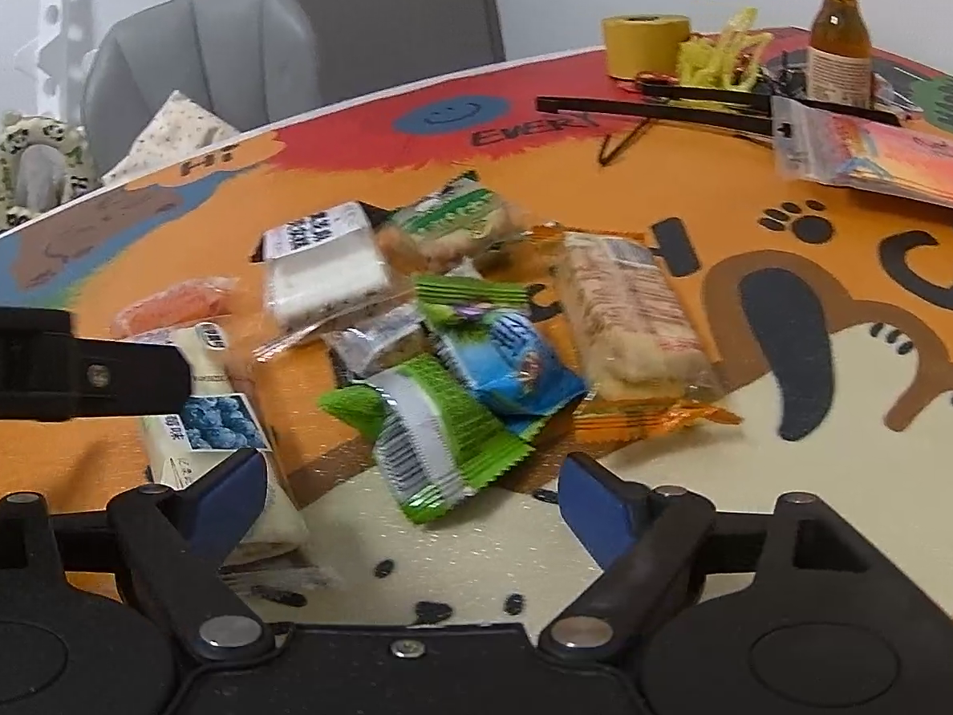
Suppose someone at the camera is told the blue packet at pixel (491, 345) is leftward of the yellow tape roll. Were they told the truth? yes
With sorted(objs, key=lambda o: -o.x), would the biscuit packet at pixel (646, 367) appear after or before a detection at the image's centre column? before
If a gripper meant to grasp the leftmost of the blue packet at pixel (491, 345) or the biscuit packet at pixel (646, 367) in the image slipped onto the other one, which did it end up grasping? the biscuit packet
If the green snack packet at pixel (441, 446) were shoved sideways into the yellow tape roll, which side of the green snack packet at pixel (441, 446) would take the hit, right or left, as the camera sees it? right
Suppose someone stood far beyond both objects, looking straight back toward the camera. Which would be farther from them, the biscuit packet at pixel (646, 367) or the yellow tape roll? the biscuit packet
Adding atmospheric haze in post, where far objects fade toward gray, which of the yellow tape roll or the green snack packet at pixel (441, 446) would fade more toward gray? the yellow tape roll
